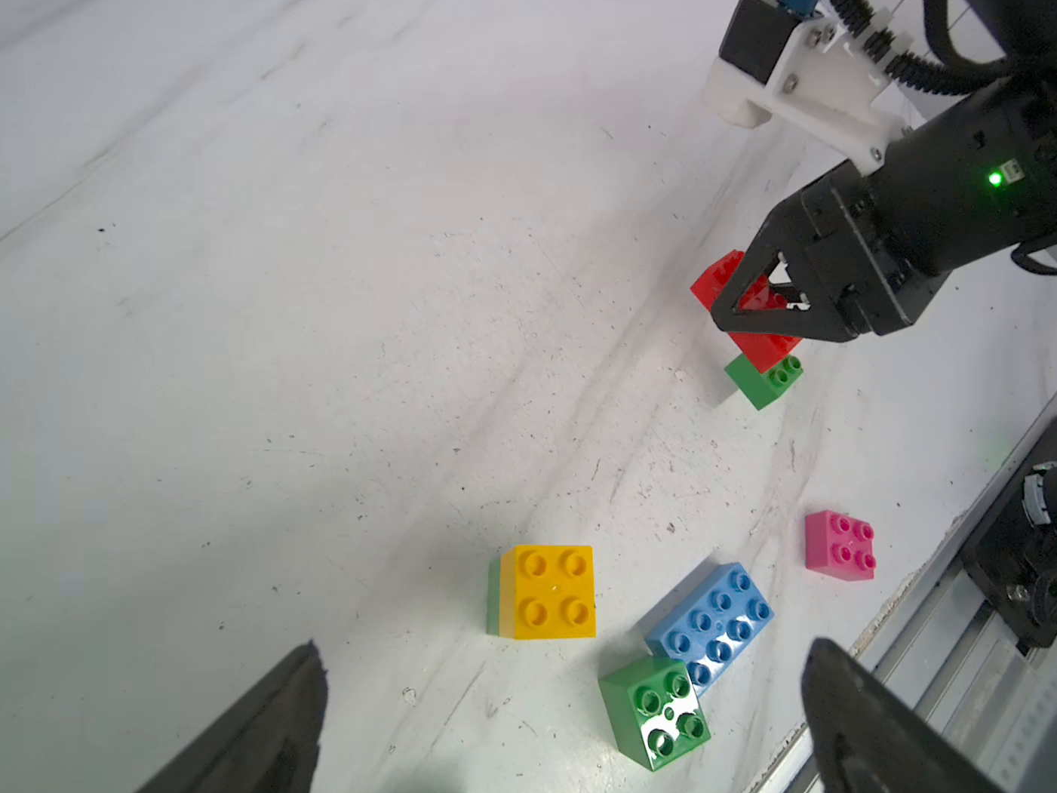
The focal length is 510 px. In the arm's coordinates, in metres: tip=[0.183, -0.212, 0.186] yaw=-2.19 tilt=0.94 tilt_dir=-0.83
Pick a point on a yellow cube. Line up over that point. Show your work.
Yellow cube: pixel (554, 589)
Going straight down, the gripper lands at: (444, 643)
Offset right in the picture: about 0.031 m
Offset up in the picture: about 0.018 m
Picture right, in the arm's axes = (cos(yaw), sin(yaw)) = (cos(-2.19), sin(-2.19)) = (-0.580, -0.814)
Picture up, in the arm's axes = (-sin(yaw), cos(yaw)) = (0.814, -0.580)
Move = offset right * picture right + offset up * picture up = 0.031 * (-0.580, -0.814) + 0.018 * (0.814, -0.580) = (-0.003, -0.036) m
New position = tip + move = (0.183, -0.212) + (-0.003, -0.036) = (0.180, -0.248) m
Length of the move = sqrt((-0.003)^2 + (-0.036)^2) = 0.036 m
Lined up before moving (within 0.02 m)? 0.036 >= 0.02, so no
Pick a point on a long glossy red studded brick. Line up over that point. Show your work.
Long glossy red studded brick: pixel (769, 348)
Going straight down, the gripper lands at: (444, 643)
Offset right in the picture: about 0.161 m
Offset up in the picture: about 0.139 m
Picture right, in the arm's axes = (cos(yaw), sin(yaw)) = (cos(-2.19), sin(-2.19)) = (-0.580, -0.814)
Picture up, in the arm's axes = (-sin(yaw), cos(yaw)) = (0.814, -0.580)
Move = offset right * picture right + offset up * picture up = 0.161 * (-0.580, -0.814) + 0.139 * (0.814, -0.580) = (0.020, -0.212) m
New position = tip + move = (0.183, -0.212) + (0.020, -0.212) = (0.203, -0.424) m
Length of the move = sqrt(0.020^2 + (-0.212)^2) = 0.213 m
Lined up before moving (within 0.02 m)? 0.213 >= 0.02, so no
